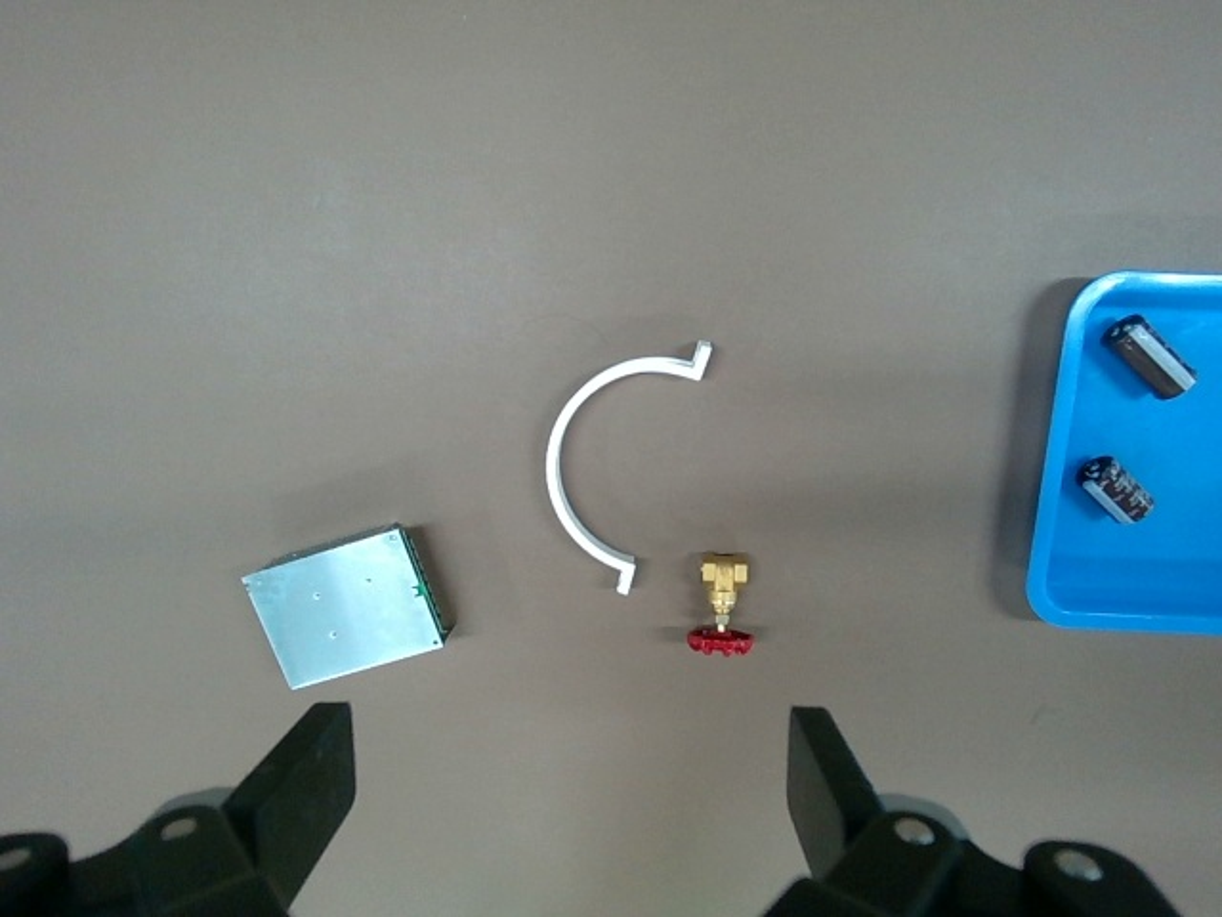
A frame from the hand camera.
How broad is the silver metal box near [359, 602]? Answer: about 135 mm
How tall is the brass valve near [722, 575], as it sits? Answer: about 29 mm
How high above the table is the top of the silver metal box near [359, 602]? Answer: about 38 mm
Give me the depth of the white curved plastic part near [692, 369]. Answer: about 531 mm
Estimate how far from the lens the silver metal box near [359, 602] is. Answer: about 561 mm
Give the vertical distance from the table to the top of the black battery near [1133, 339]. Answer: about 33 mm
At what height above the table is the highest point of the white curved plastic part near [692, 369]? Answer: about 27 mm
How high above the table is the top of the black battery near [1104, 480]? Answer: about 31 mm
